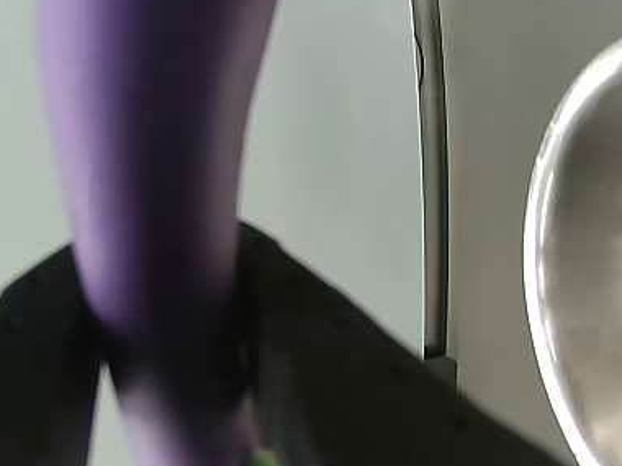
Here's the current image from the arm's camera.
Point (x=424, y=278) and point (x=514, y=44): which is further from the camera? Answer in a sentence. That's point (x=424, y=278).
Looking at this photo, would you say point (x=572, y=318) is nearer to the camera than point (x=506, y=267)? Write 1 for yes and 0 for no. 1
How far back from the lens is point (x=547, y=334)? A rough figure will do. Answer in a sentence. I'd estimate 31 centimeters.
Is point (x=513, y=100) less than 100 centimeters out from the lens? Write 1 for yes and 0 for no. 1
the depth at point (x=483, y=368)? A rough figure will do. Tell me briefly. 52 centimeters from the camera.
